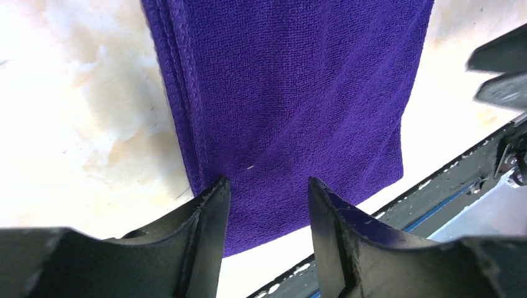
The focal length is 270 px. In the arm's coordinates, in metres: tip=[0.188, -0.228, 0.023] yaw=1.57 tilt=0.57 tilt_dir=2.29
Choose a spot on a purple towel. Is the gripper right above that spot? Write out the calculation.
Purple towel: pixel (288, 71)
Where the gripper would land: (261, 175)
Offset right in the image ≈ 0.014 m
Offset up in the image ≈ 0.059 m
Image right, in the arm's axes = (cos(yaw), sin(yaw)) = (cos(1.57), sin(1.57)) = (0.001, 1.000)
Image up, in the arm's axes = (-sin(yaw), cos(yaw)) = (-1.000, 0.001)
Move = offset right × image right + offset up × image up = 0.014 × (0.001, 1.000) + 0.059 × (-1.000, 0.001) = (-0.059, 0.014) m
New position = tip + move = (0.188, -0.228) + (-0.059, 0.014) = (0.129, -0.214) m
Length of the move = √((-0.059)² + 0.014²) = 0.061 m
Lined up (within 0.02 m)? 0.061 ≥ 0.02, so no
